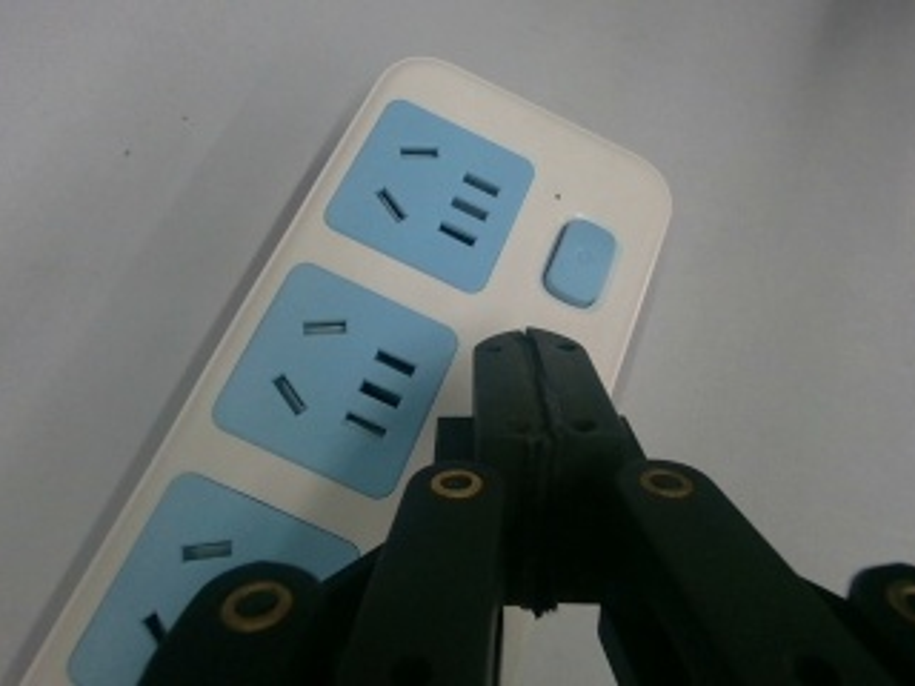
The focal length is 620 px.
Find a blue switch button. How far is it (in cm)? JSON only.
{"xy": [579, 261], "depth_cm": 12.7}
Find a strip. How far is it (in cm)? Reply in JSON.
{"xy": [333, 355], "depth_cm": 11.4}
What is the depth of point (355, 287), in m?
0.12
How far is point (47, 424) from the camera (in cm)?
13.0
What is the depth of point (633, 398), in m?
0.15
